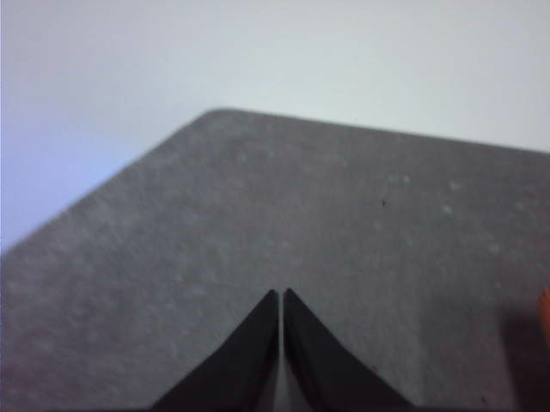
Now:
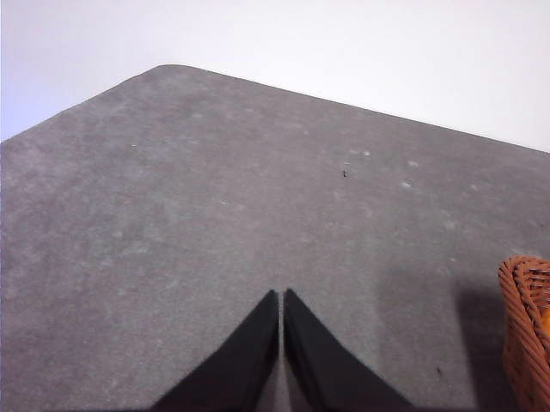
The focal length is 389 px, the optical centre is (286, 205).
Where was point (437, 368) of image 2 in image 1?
[482, 397]
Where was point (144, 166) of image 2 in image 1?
[198, 211]
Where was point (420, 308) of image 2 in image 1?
[464, 337]
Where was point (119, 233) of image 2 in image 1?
[179, 277]
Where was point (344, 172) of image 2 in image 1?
[383, 200]
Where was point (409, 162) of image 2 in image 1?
[450, 185]
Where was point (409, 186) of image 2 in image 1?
[451, 210]
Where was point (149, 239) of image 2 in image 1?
[205, 281]
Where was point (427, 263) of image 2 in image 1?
[471, 291]
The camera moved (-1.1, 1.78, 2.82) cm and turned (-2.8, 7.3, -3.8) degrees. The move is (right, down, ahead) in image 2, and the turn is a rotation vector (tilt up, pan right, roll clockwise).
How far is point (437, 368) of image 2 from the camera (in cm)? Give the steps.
In image 1: (482, 397)
Lens distortion: small
Without the rotation = (482, 397) rotated by (2.8, -7.3, 3.8) degrees = (408, 375)
Shift in x = 408 − 437 = -29 px
Pixels from centre = 408 − 286 = 122 px
Depth = (focal length × move right − pixels from centre × move ahead) ÷ shift = (389 × (-1.1) − 122 × 2.82) ÷ (-29) = (-427.9 − 344.04) ÷ (-29) = -771.94 ÷ (-29) = 26.6 cm
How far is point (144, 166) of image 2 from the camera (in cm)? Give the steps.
In image 1: (198, 211)
Lens distortion: small
Without the rotation = (198, 211) rotated by (2.8, -7.3, 3.8) degrees = (144, 184)
Shift in y = 184 − 166 = 18 px
Pixels from centre = 184 − 205 = -21 px
Depth = (focal length × move down − pixels from centre × move ahead) ÷ shift = (389 × 1.78 − (-21) × 2.82) ÷ 18 = (692.42 − (-59.22)) ÷ 18 = 751.64 ÷ 18 = 41.8 cm
